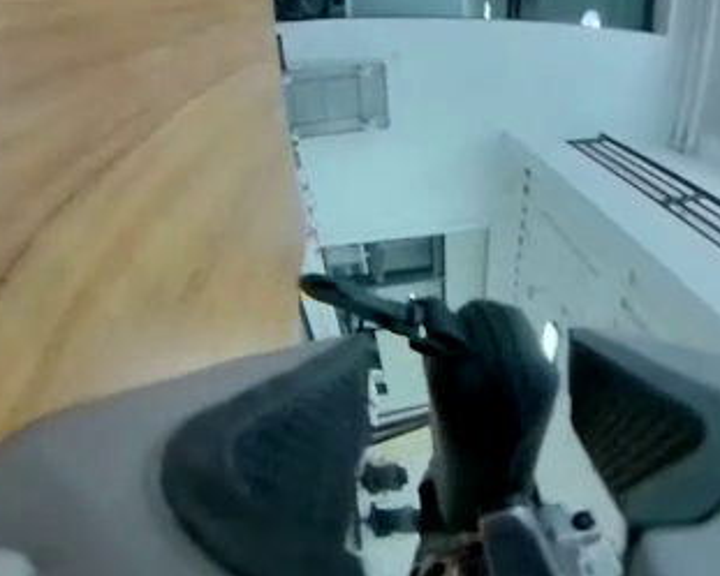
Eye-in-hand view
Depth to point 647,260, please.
Roughly 150.3cm from the viewpoint.
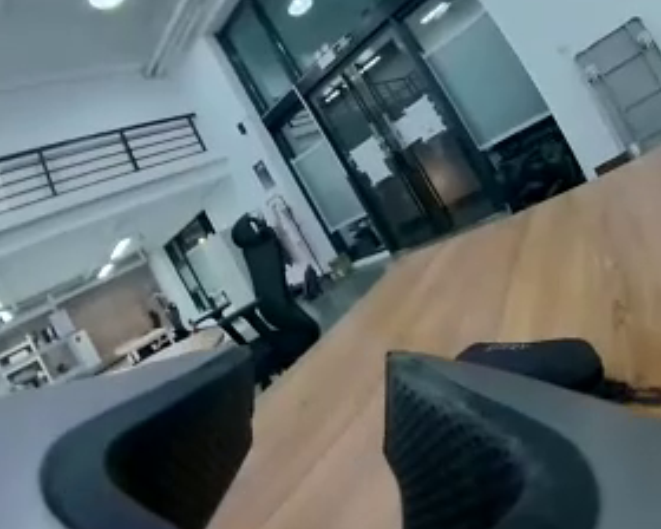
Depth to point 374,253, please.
Roughly 500.7cm from the viewpoint.
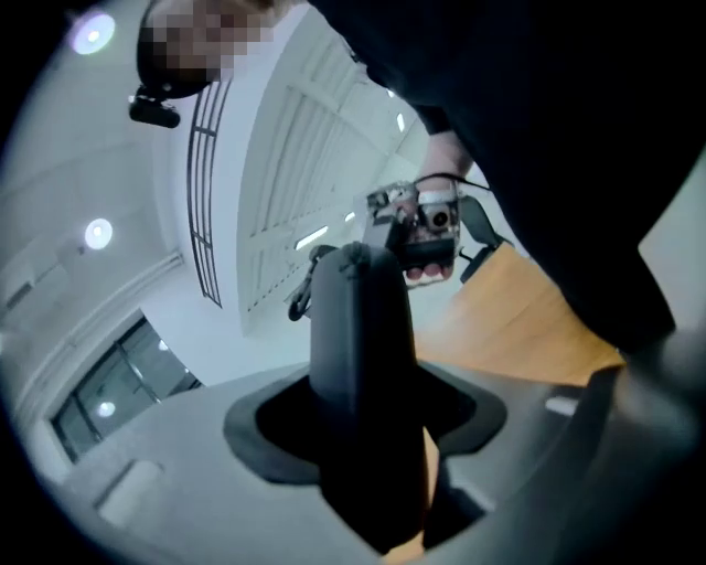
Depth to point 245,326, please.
Roughly 265.2cm from the viewpoint.
